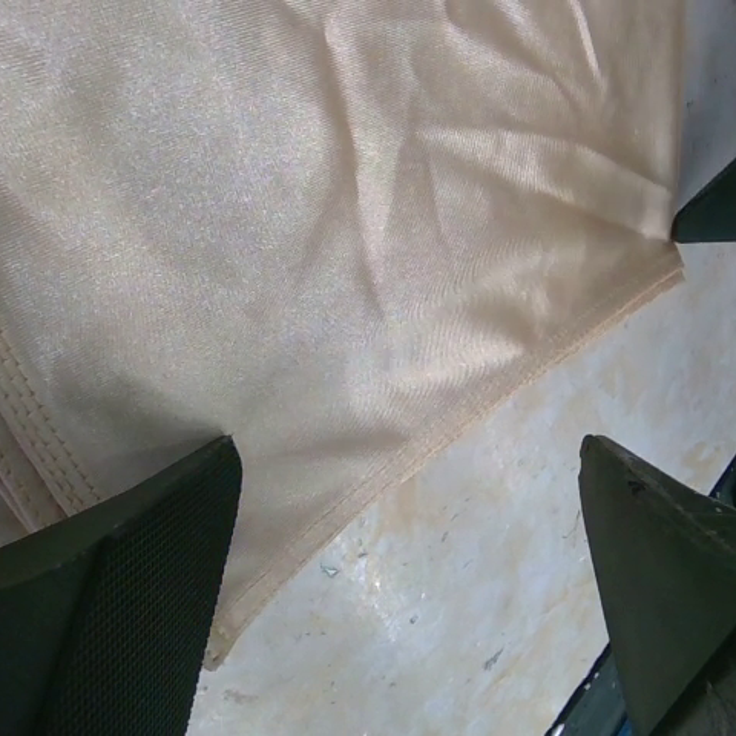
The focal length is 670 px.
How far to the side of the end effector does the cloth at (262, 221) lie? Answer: 0.032 meters left.
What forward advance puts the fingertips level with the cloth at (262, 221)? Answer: 0.038 meters.
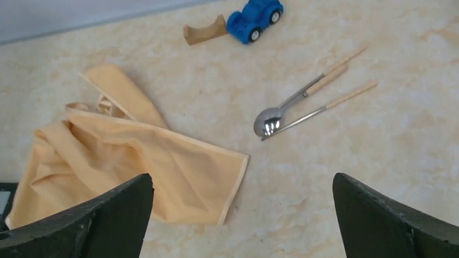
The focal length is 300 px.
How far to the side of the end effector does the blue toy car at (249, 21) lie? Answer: 0.003 meters right.
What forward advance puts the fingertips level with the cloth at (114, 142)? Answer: 0.214 meters.
